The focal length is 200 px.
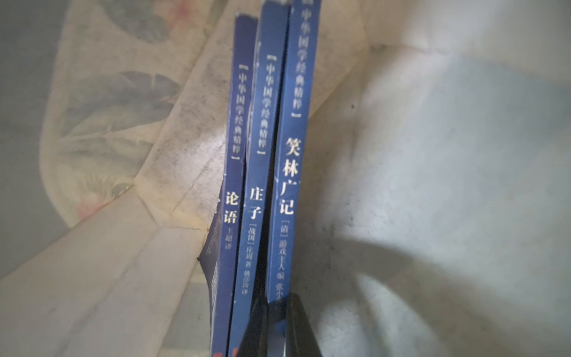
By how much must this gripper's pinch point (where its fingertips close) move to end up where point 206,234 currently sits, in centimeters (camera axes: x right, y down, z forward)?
(-7.5, -0.4, 11.2)

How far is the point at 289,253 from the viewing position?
0.292 feet

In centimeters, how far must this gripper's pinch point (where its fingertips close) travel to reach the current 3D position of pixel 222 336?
3.3

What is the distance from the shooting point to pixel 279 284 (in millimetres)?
87

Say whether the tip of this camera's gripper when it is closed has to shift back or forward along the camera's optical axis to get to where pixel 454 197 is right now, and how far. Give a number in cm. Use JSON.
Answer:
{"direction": "back", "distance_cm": 2.6}

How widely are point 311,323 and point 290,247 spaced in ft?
0.254

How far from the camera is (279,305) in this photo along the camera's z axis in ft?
0.287

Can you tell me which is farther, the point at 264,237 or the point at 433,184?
the point at 264,237

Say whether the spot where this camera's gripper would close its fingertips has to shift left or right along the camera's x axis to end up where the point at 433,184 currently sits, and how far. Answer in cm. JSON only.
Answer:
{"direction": "right", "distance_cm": 5.5}

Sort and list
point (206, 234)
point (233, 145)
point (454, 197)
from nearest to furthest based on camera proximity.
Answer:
point (454, 197) → point (233, 145) → point (206, 234)

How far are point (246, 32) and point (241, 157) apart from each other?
47 mm

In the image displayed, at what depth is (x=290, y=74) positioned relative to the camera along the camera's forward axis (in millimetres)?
74

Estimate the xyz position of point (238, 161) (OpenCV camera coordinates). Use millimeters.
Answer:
(-18, -10, 90)

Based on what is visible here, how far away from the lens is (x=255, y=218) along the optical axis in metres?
0.089

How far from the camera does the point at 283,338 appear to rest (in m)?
0.087

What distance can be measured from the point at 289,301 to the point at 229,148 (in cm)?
6.7

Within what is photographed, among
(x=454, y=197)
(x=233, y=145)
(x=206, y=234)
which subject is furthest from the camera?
(x=206, y=234)

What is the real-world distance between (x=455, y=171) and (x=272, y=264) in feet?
0.247

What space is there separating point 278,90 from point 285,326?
8.6 cm

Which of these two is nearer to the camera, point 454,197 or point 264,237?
point 454,197

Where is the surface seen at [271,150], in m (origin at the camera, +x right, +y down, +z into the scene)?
(-0.003, -0.014, 0.083)

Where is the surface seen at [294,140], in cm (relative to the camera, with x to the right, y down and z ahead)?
(0.6, -1.6, 7.9)

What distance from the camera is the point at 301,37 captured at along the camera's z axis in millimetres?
72

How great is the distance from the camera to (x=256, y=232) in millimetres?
90

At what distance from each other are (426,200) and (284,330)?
76 millimetres

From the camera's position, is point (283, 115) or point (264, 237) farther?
point (264, 237)

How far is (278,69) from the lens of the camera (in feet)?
0.244
